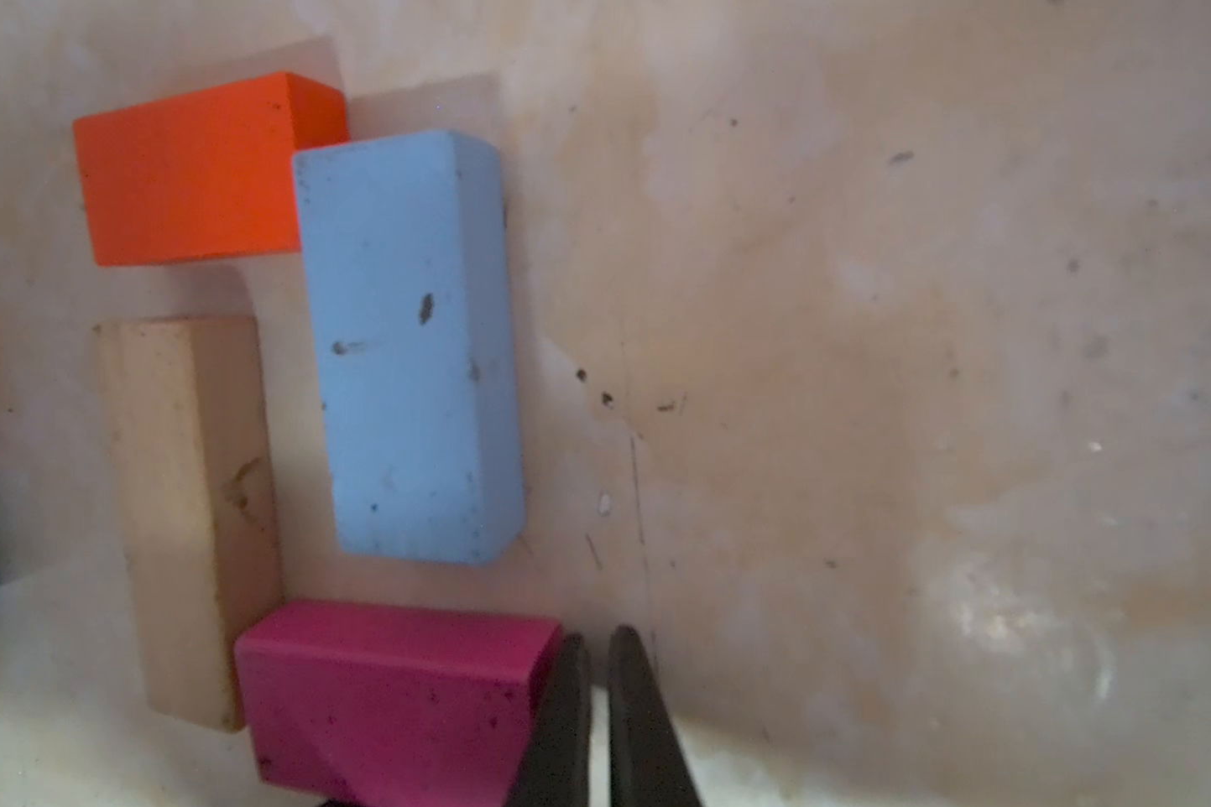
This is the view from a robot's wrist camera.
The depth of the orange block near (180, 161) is 3.7 in.
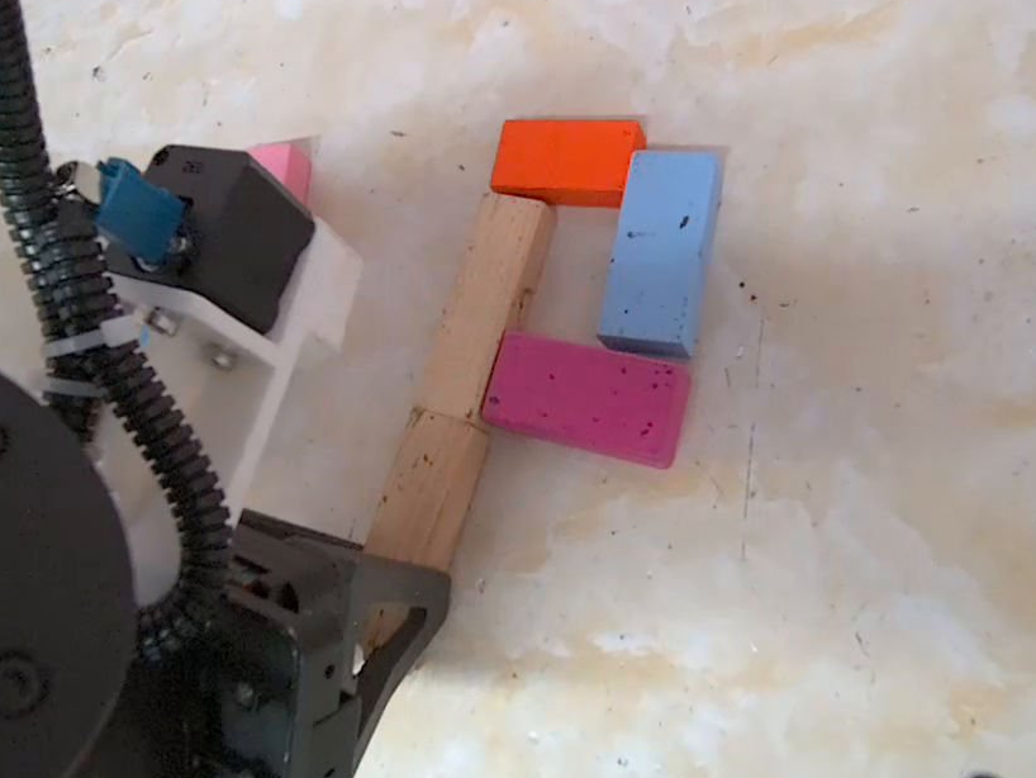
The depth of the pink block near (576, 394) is 10.4 in.
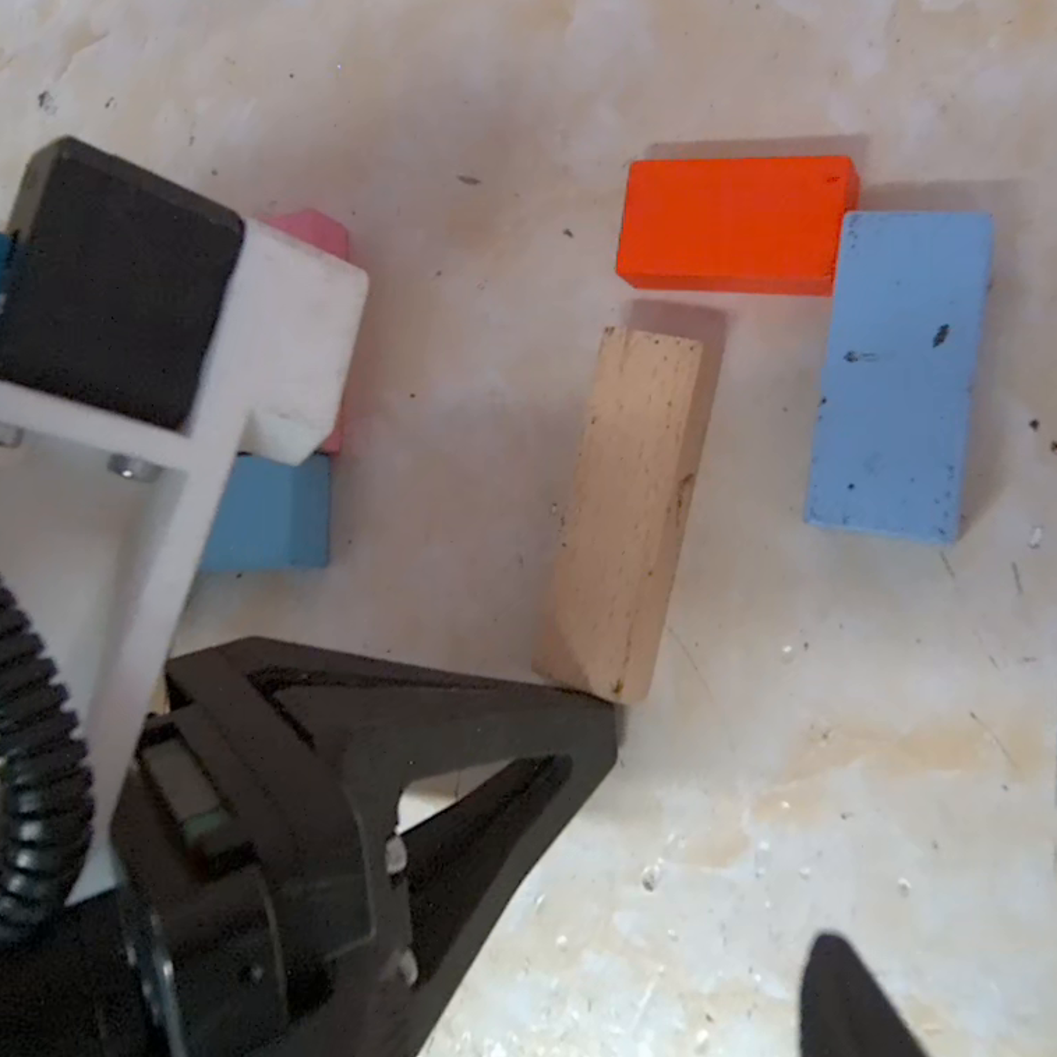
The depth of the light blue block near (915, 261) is 7.3 in.
